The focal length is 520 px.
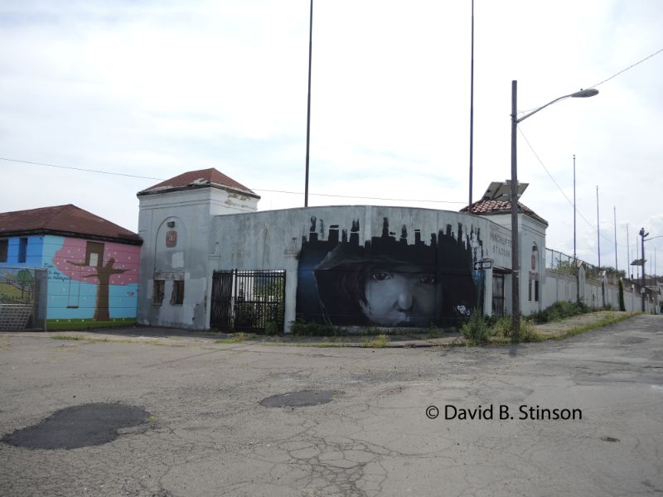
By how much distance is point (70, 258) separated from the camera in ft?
69.5

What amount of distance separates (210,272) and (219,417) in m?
14.4

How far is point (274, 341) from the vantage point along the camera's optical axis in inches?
674

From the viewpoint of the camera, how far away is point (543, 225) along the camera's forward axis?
2873cm

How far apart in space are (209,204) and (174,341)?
6433 mm

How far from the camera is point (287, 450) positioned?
571 cm

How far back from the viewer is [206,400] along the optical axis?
8.27 metres

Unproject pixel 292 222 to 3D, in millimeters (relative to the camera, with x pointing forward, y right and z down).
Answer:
(19469, -1464, -971)

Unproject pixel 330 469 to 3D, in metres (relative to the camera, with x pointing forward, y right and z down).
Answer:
(5.12, -0.01, 2.16)

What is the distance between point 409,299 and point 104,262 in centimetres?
1315

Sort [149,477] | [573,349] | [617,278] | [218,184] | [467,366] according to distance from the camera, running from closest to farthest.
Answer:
1. [149,477]
2. [467,366]
3. [573,349]
4. [218,184]
5. [617,278]

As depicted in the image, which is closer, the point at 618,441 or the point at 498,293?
the point at 618,441

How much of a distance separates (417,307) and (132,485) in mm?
14607

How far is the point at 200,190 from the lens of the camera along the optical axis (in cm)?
2170

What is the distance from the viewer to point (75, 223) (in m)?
22.2

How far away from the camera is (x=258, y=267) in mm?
20016

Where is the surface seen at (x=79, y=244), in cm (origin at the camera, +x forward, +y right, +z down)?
(2156, -1036, -15)

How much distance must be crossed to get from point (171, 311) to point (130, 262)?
3229 mm

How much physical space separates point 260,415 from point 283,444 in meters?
1.41

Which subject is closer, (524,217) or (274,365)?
(274,365)

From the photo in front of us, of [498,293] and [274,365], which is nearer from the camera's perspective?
[274,365]

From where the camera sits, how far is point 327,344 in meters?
16.0

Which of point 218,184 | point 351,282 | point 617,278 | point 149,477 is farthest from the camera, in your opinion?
point 617,278
